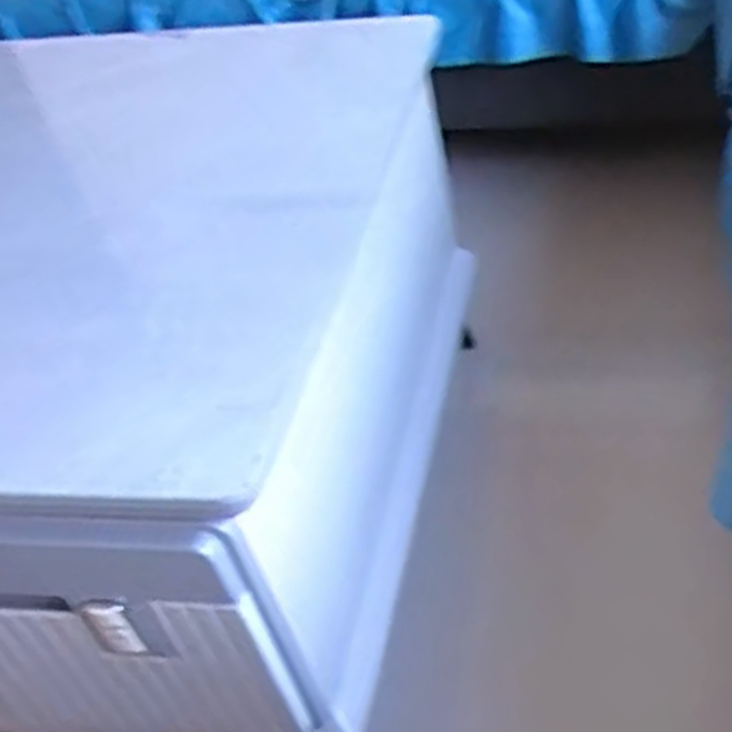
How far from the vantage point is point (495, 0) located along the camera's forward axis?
1.410 metres

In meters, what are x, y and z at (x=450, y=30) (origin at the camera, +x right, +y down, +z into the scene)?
(0.132, -0.516, 1.465)

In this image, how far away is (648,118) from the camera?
165.0cm

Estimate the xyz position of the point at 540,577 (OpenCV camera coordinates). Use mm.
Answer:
(272, 327, 1480)

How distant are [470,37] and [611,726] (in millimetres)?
1063

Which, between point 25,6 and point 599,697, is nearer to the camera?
point 599,697

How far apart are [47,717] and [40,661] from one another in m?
0.120

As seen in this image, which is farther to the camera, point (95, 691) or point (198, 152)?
point (198, 152)

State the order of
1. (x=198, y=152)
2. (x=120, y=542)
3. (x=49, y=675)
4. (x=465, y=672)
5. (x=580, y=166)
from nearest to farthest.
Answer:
(x=120, y=542), (x=49, y=675), (x=198, y=152), (x=465, y=672), (x=580, y=166)

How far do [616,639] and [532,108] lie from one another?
87.2 centimetres

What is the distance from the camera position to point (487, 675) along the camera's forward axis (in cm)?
140.6

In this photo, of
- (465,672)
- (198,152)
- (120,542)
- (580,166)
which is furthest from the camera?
(580,166)

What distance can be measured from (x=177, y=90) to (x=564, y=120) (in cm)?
81.2

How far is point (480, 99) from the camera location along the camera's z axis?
1.545 meters

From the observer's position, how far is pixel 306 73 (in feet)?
3.407

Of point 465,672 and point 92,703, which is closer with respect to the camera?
point 92,703

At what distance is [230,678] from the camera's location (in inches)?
29.65

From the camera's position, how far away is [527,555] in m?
1.474

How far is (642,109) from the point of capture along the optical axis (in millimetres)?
1637

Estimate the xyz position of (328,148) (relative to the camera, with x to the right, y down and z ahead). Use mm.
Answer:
(-35, -213, 952)

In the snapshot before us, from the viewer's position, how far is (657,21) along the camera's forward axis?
137.5 cm

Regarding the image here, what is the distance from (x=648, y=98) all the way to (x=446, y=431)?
0.703m

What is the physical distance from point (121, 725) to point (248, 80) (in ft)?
2.098
